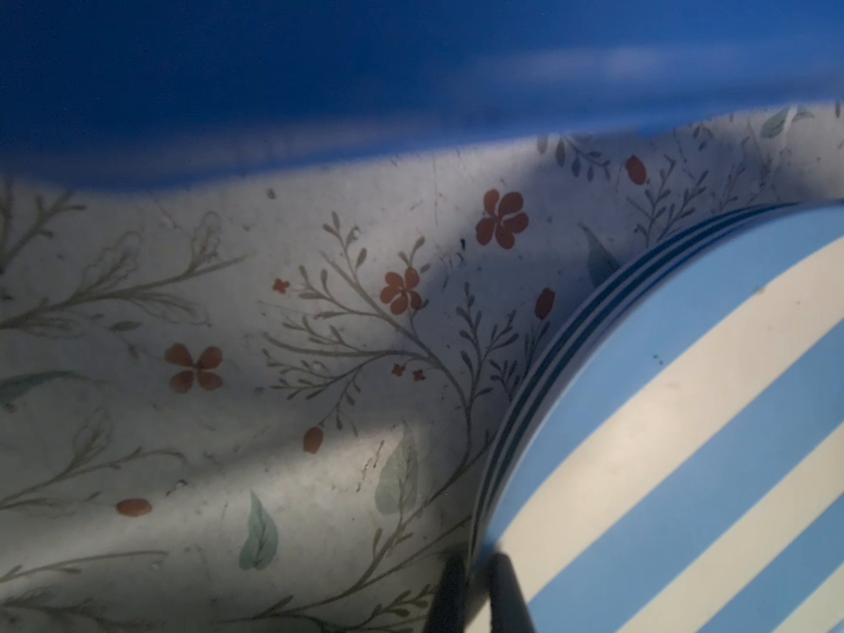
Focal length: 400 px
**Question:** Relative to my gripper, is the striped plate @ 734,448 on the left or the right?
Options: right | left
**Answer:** right

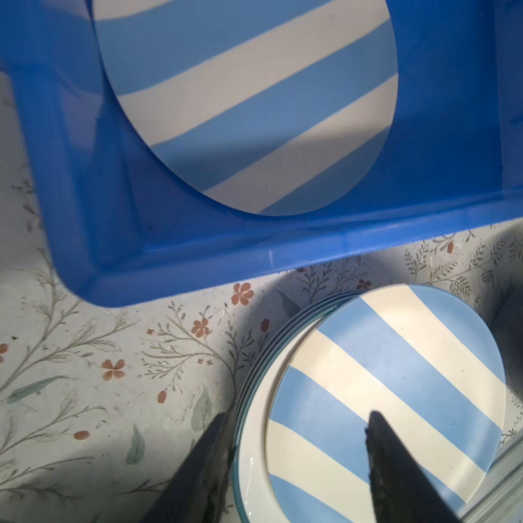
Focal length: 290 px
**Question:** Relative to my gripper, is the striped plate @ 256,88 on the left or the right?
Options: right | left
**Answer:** left

